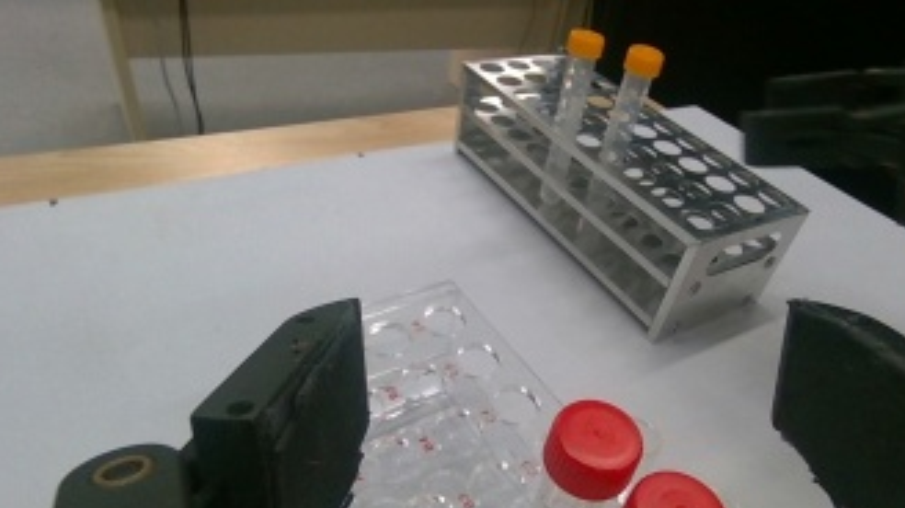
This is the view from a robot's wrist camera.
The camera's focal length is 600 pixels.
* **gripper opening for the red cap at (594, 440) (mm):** 19
